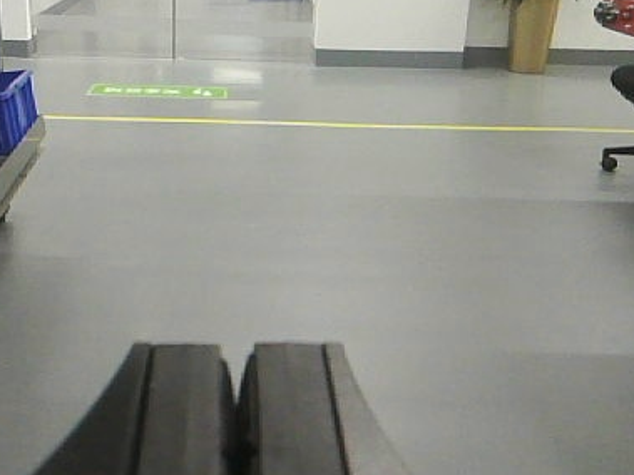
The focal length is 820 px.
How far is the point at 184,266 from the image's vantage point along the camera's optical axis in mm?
2334

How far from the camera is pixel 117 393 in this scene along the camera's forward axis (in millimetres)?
106

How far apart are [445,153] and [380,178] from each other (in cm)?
48.2

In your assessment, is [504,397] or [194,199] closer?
[504,397]

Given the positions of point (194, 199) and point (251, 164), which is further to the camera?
point (251, 164)

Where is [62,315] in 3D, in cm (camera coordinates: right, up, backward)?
(-63.5, -19.7, -203.3)

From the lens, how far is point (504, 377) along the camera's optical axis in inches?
76.78

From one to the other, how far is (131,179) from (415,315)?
4.220ft

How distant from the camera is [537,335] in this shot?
6.999ft

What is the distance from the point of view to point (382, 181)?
311.3 cm

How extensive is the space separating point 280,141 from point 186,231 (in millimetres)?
1083

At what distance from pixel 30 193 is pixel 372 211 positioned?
1181 mm

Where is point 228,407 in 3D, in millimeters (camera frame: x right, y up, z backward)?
(-11, -21, -103)

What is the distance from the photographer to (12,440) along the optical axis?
1.590m

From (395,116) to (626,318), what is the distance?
2.011 meters

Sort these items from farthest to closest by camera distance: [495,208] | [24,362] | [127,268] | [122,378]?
[495,208] → [127,268] → [24,362] → [122,378]

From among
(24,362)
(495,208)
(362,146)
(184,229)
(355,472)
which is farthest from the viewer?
(362,146)

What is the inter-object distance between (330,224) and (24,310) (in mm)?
1043

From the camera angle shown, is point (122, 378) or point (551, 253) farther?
point (551, 253)

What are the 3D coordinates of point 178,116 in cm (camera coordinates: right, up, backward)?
(-66.0, 58.0, -386.4)

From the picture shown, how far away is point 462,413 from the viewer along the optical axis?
1806mm

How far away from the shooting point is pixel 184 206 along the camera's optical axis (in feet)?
9.072

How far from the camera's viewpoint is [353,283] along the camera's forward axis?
231.1 cm
